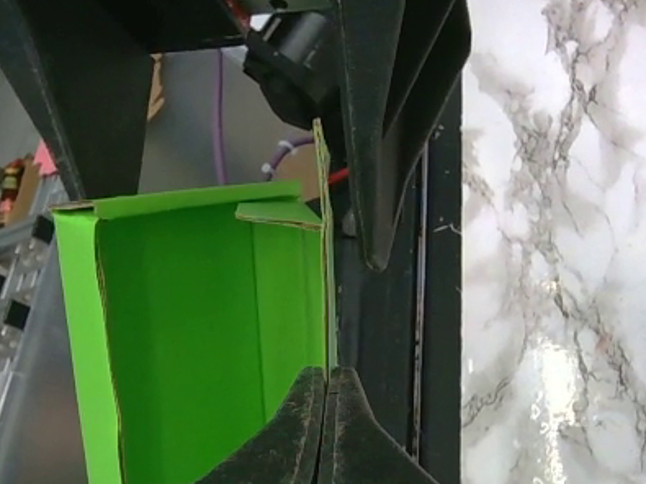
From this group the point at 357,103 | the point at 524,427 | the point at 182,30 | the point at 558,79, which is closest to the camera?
the point at 357,103

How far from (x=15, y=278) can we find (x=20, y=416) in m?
0.20

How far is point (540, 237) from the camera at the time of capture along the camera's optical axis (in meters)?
0.43

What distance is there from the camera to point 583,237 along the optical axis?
1.346 feet

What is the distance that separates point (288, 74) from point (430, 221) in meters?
0.15

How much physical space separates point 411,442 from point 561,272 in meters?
0.15

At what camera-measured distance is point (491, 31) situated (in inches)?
21.61

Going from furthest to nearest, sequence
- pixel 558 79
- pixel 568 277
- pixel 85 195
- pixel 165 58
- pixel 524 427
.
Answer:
pixel 165 58 → pixel 558 79 → pixel 568 277 → pixel 524 427 → pixel 85 195

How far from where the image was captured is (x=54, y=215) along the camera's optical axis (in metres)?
0.18

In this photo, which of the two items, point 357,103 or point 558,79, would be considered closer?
point 357,103

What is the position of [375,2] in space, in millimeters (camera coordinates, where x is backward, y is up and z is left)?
(-150, 54, -12)

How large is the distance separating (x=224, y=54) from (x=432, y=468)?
0.56 m

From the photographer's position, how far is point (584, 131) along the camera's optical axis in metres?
0.45

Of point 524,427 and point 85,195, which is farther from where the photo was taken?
point 524,427

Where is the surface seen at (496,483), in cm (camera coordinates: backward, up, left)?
(-36.7, -14.4, -10.3)

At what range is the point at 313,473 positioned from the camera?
8.5 cm

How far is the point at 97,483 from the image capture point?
184 mm

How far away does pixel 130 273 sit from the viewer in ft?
0.61

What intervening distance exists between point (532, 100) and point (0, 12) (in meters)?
0.40

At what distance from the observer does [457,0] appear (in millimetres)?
186

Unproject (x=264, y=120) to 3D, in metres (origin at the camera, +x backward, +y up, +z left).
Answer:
(-0.677, 0.124, 0.059)

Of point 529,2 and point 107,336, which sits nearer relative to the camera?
point 107,336

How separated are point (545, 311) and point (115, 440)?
0.30 m
